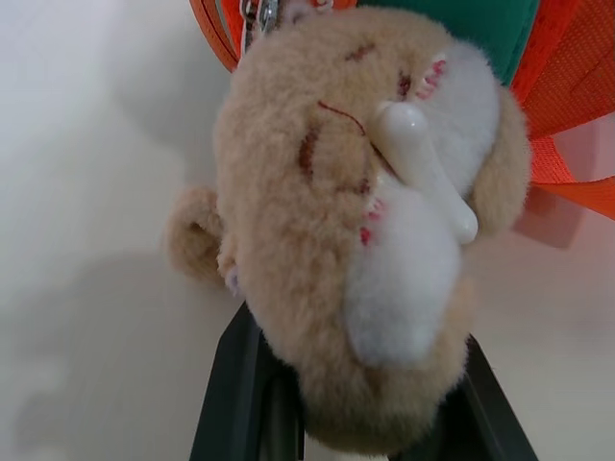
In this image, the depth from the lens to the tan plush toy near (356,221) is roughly 0.058 metres.
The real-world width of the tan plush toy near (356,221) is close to 0.046 metres.
